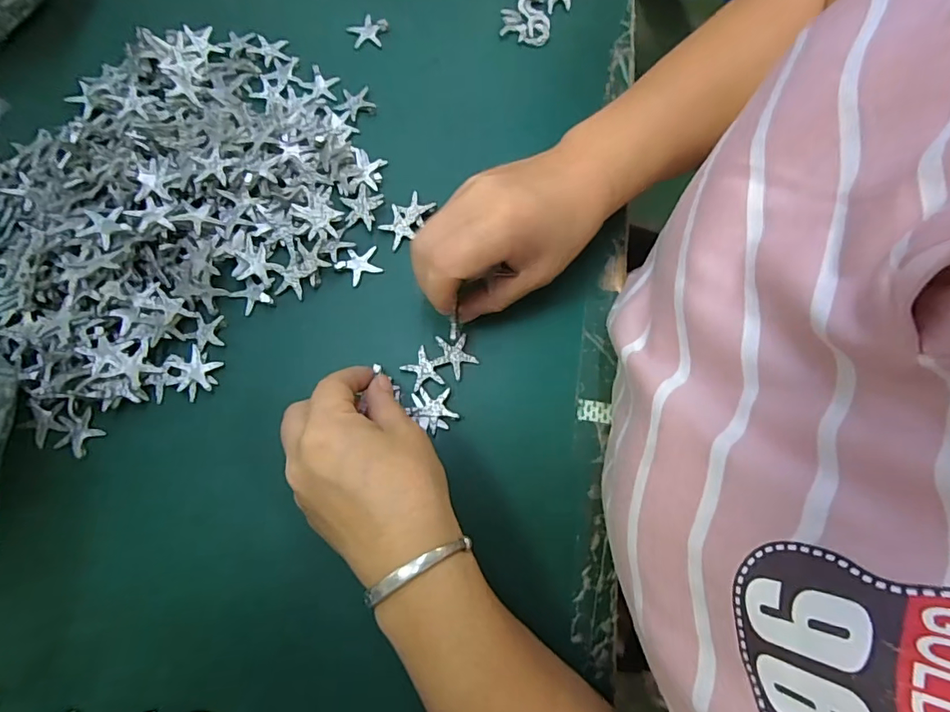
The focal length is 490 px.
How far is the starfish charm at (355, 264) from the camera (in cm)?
32.2
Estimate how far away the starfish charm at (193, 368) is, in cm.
30.1
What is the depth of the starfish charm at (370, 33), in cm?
36.5
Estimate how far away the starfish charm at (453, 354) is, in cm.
30.9
